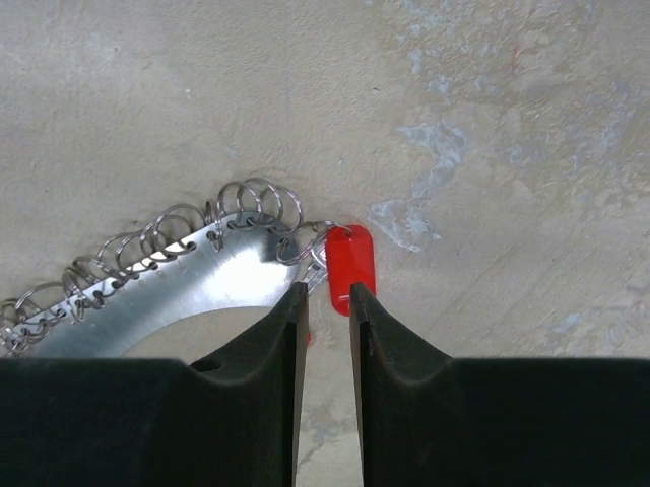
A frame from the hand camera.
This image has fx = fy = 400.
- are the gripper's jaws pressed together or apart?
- apart, with a gap between them
- Which is nearest the camera out of pixel x=622, y=306 and the spot seen at x=351, y=262? Tell me briefly.
- The spot seen at x=351, y=262.
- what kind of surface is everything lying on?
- a worn, patchy concrete-looking surface
- If I'm looking through this camera, how far away is pixel x=502, y=194? [centimeters] Tell me briefly.
- Roughly 18.4 centimetres.
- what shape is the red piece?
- it's a flat rectangle with rounded corners.
